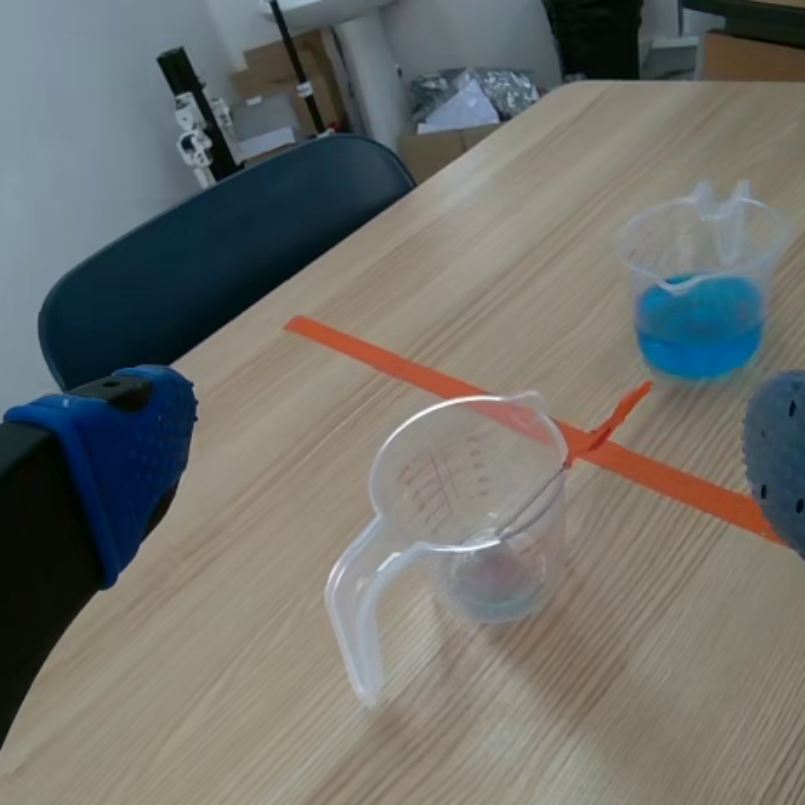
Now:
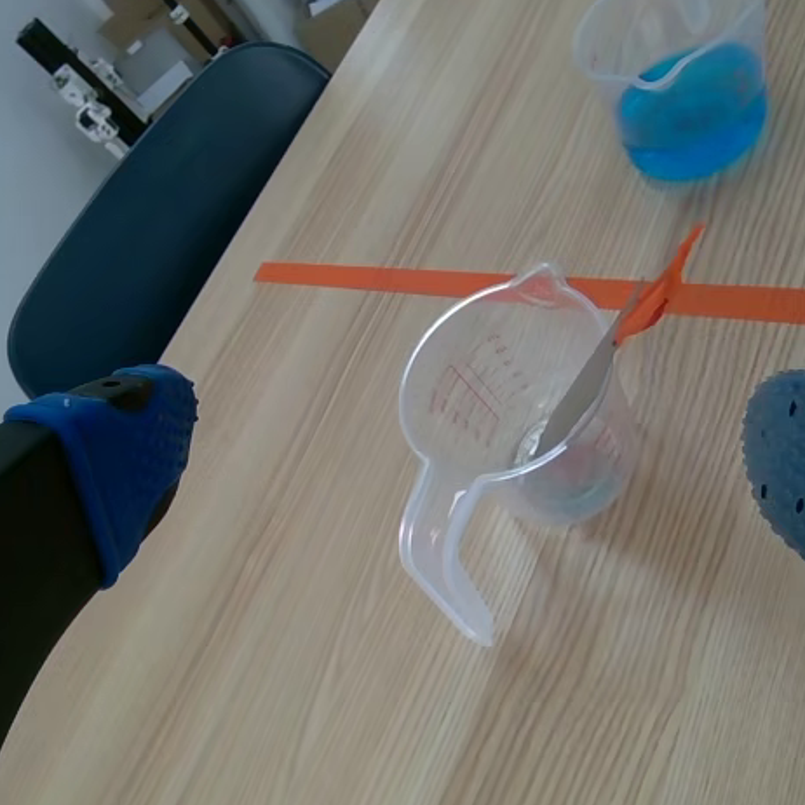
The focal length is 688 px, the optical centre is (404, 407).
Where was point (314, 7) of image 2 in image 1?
[422, 127]
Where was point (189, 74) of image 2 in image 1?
[292, 139]
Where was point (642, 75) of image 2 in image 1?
[667, 279]
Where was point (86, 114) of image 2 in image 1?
[189, 138]
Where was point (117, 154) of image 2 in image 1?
[202, 182]
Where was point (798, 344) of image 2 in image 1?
[722, 539]
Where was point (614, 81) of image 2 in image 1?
[644, 275]
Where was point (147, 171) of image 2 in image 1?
[229, 204]
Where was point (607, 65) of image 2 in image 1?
[642, 260]
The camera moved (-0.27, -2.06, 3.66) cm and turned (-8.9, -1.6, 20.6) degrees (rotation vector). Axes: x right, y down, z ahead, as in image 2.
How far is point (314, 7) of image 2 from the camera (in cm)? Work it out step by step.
In image 1: (422, 127)
Lens distortion: small
With the camera's turn undone = (422, 127) rotated by (8.9, 1.6, -20.6) degrees = (315, 5)
Disparity in y = 5 - 7 = -2 px, too small to triangulate
Depth by eye: about 213.0 cm
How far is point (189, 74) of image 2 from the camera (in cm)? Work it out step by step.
In image 1: (292, 139)
Lens distortion: small
With the camera's turn undone = (292, 139) rotated by (8.9, 1.6, -20.6) degrees = (192, 70)
Disparity in y = 70 - 74 = -4 px, too small to triangulate
Depth by eye: about 208.2 cm
